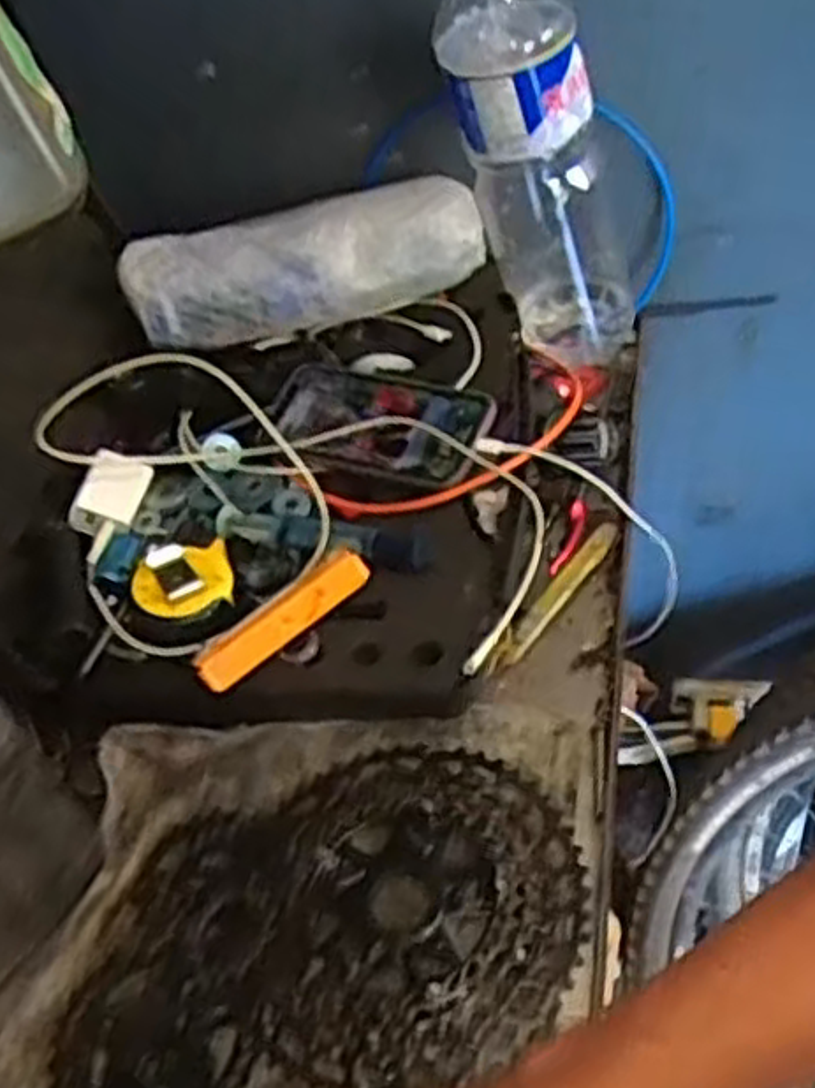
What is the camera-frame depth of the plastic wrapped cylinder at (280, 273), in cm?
80.3
